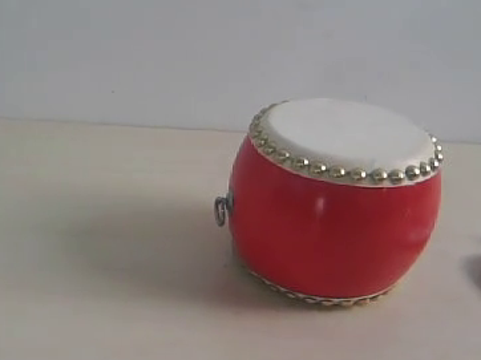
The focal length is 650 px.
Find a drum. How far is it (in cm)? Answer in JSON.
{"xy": [334, 199], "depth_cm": 38.3}
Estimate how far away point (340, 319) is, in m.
0.429
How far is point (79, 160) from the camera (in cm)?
59.3
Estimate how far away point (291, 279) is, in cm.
42.4
